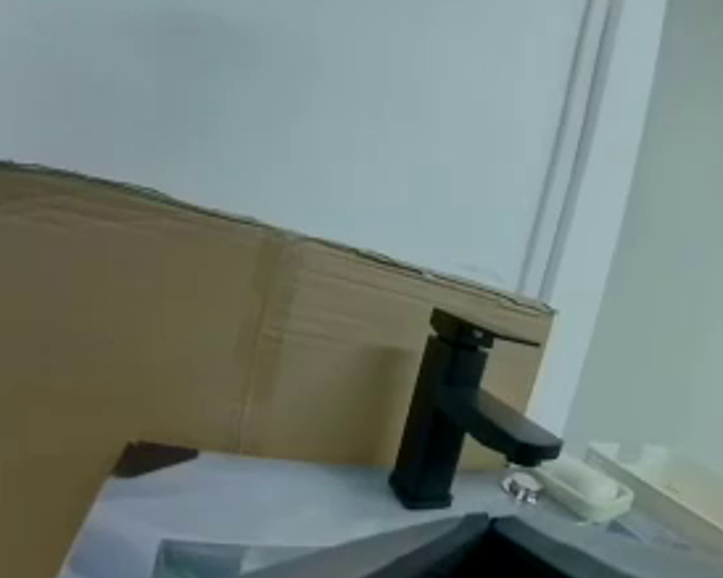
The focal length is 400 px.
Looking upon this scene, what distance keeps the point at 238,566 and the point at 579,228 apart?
49.0 cm

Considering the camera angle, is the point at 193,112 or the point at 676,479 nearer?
the point at 193,112

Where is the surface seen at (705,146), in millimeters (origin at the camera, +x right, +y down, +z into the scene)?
(877, -416, 768)

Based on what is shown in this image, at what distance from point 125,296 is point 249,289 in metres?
0.11

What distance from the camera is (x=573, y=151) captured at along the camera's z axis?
17.70 inches

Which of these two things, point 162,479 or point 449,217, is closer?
point 162,479

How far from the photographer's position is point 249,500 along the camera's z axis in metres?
0.29

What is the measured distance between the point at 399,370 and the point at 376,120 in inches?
10.22

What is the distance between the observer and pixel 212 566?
23.3 centimetres

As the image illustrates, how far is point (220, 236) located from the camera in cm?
36.3

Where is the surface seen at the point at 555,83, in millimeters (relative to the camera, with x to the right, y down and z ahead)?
(237, -280, 451)

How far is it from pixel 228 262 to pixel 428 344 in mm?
190

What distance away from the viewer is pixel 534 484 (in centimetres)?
36.4

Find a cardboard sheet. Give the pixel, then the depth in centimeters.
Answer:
(122, 368), 35.0 centimeters

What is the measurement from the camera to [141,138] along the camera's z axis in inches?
14.20

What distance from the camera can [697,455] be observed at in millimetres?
910

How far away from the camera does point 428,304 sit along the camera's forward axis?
402 mm

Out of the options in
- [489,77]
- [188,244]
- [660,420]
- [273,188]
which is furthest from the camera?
[660,420]
